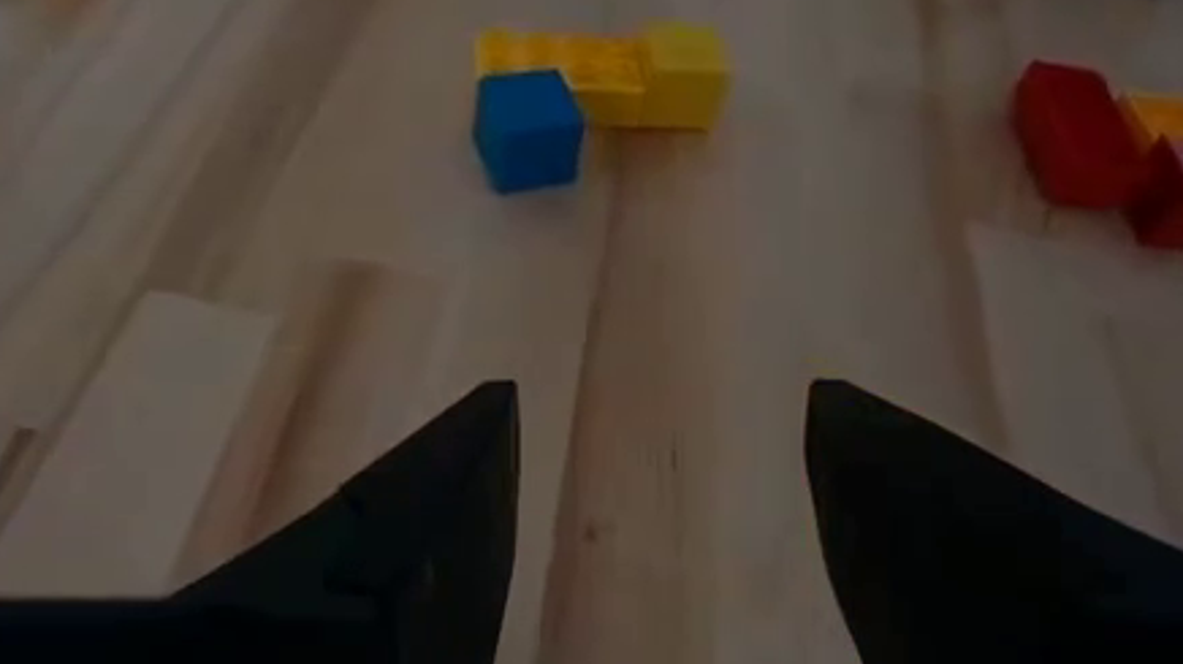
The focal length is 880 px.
If you measured both the yellow block located at column 682, row 47 and the red block located at column 1075, row 131, which would turn out narrower?
(A) the red block (B) the yellow block
Answer: B
Quick one: in the image, is the red block located at column 1075, row 131 right of the yellow block located at column 682, row 47 or left of it?
(A) right (B) left
Answer: A
